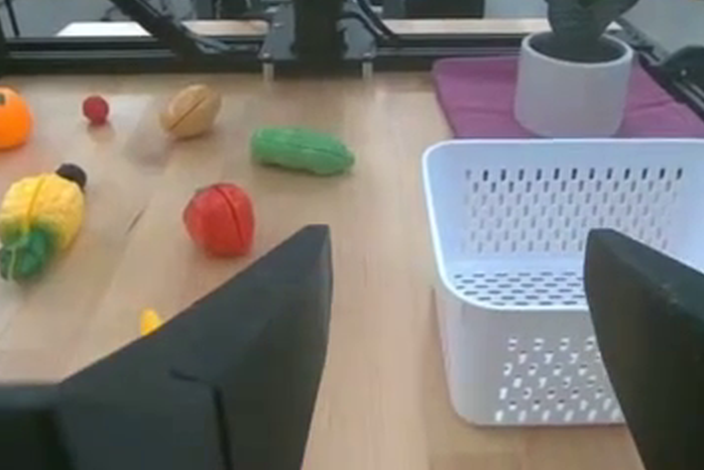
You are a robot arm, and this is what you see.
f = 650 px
gripper has to go left to reach the cucumber? Yes.
Teleop check — nudging the hand 60 centimetres forward, would it still be short of the cucumber? No.
